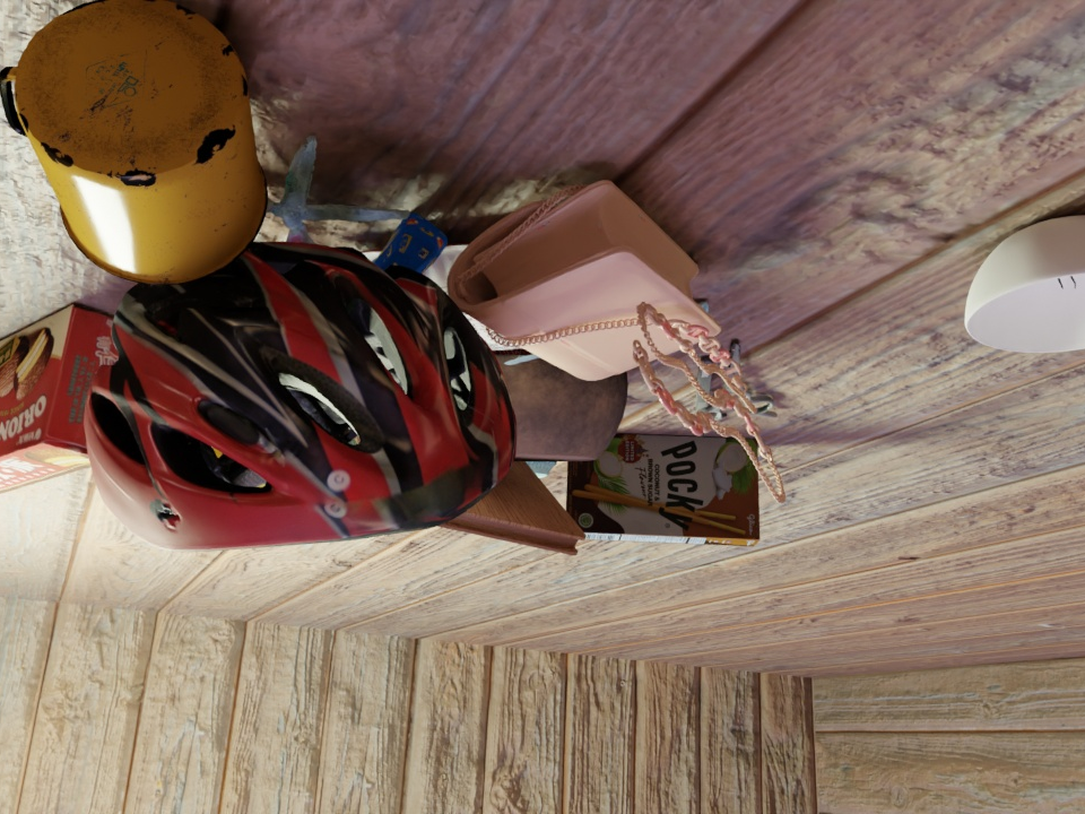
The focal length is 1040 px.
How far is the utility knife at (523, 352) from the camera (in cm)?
73.2
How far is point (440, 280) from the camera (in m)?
0.696
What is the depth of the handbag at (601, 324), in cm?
60.5
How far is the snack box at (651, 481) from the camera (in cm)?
102.1
